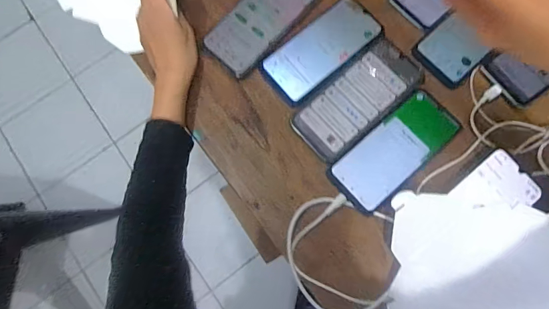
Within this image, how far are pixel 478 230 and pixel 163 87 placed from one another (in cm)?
40.6

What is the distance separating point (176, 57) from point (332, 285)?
0.331 metres

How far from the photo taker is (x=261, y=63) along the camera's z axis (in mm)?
508

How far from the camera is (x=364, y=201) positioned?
449 millimetres

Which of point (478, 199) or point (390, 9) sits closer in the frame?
point (478, 199)

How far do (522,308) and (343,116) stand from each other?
11.80 inches

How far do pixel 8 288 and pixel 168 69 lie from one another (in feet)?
2.512

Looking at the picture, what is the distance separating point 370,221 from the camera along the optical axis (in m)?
0.449

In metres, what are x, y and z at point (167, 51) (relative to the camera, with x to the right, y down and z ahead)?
(-0.129, -0.126, 0.477)

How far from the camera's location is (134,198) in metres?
0.456

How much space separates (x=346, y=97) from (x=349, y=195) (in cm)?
12.4

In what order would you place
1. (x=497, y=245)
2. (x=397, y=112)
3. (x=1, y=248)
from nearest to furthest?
(x=497, y=245), (x=397, y=112), (x=1, y=248)

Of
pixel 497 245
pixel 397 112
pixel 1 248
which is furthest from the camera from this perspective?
pixel 1 248

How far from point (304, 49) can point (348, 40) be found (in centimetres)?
5.8

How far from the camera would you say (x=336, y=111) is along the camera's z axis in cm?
48.1

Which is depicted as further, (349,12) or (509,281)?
(349,12)

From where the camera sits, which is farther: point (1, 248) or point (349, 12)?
point (1, 248)

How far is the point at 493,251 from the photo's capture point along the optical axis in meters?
0.417

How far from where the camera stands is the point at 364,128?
47.2 centimetres

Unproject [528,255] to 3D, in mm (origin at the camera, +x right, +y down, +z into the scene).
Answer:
(284, 113, 412)

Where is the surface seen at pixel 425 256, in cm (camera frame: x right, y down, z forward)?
(17.0, 11.4, 42.1)

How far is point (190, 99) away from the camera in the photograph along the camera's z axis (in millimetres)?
510

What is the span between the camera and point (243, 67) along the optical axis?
507mm
